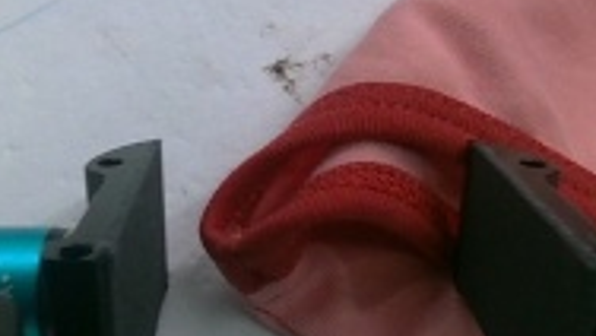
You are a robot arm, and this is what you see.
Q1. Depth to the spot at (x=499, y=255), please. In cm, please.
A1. about 8.6cm

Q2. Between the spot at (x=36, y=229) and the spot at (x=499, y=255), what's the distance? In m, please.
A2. about 0.056m

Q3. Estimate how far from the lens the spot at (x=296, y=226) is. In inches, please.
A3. about 3.6in

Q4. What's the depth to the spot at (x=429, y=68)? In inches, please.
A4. about 4.5in

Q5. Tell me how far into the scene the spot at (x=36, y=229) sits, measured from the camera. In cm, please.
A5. about 8.0cm

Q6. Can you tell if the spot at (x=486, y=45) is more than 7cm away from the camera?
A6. yes

